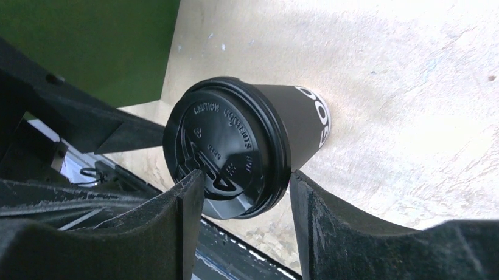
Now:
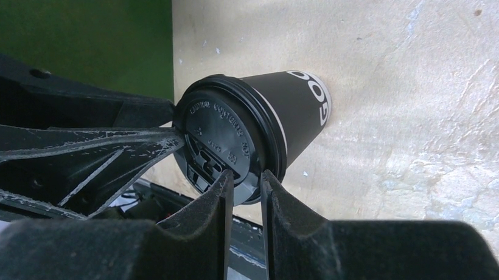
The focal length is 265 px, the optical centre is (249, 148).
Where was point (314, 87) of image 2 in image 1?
[319, 108]
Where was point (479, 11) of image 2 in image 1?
[494, 77]
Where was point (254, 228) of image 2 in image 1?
[221, 233]
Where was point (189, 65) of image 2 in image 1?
[188, 54]
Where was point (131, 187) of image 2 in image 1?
[92, 165]
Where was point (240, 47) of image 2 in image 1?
[249, 49]
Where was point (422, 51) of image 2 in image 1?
[431, 101]
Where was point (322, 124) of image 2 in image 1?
[319, 147]
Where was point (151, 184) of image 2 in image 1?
[116, 166]
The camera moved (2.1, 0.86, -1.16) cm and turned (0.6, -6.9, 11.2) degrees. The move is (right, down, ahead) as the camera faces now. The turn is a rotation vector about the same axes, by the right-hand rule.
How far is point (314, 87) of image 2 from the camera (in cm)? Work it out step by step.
Match in image 1: (319, 108)
Lens distortion: small
Corrected for the turn = (319, 108) rotated by (-0.6, 6.9, -11.2) degrees = (345, 93)
Disparity in x = 345 - 314 = 31 px
Pixels from centre = 345 - 249 = 96 px
Depth = (focal length * move right - pixels from centre * move ahead) / disparity = (265 * 2.1 - 96 * (-1.16)) / 31 = (556.5 - (-111.36)) / 31 = 667.86 / 31 = 21.5 cm
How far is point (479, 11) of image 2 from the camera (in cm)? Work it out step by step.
Match in image 1: (494, 77)
Lens distortion: small
Corrected for the turn = (494, 77) rotated by (-0.6, 6.9, -11.2) degrees = (538, 16)
Disparity in x = 538 - 479 = 59 px
Pixels from centre = 538 - 249 = 289 px
Depth = (focal length * move right - pixels from centre * move ahead) / disparity = (265 * 2.1 - 289 * (-1.16)) / 59 = (556.5 - (-335.24)) / 59 = 891.74 / 59 = 15.1 cm
